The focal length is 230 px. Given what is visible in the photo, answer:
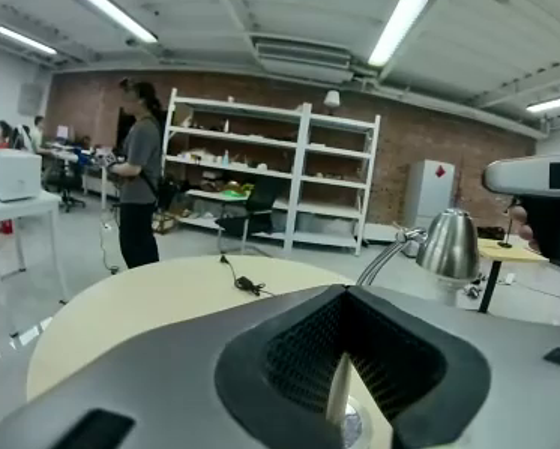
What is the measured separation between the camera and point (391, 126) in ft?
10.103

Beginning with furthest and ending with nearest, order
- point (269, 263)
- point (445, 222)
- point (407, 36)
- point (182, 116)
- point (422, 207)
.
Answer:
point (182, 116) > point (422, 207) > point (407, 36) > point (269, 263) > point (445, 222)

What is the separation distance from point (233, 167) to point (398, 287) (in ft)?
8.249

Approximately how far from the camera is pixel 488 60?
151.0cm

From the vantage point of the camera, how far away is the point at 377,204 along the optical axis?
11.183 ft

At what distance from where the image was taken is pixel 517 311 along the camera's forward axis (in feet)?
5.059

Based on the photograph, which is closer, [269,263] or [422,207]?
[269,263]

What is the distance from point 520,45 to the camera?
3.323ft

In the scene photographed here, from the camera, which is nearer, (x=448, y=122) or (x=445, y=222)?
(x=445, y=222)

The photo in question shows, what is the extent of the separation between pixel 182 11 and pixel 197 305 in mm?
3263

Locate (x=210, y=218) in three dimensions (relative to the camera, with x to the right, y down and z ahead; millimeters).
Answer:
(-1018, -73, 3444)

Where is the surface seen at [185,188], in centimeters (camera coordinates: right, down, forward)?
(-140.7, -49.1, 336.3)

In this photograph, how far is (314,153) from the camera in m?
3.336

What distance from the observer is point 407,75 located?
2.627 metres

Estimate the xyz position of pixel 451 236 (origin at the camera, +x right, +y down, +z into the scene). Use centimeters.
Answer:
(14.3, 1.6, 16.0)

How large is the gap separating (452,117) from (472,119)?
441mm

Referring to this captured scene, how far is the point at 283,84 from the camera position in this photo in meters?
3.198

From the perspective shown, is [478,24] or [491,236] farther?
[491,236]

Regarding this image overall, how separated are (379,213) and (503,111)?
3.227 m

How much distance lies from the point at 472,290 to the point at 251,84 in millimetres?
4196

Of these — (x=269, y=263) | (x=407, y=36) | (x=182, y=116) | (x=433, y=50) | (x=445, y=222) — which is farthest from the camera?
(x=182, y=116)

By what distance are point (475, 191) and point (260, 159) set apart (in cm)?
384.1

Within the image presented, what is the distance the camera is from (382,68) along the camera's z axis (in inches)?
99.91
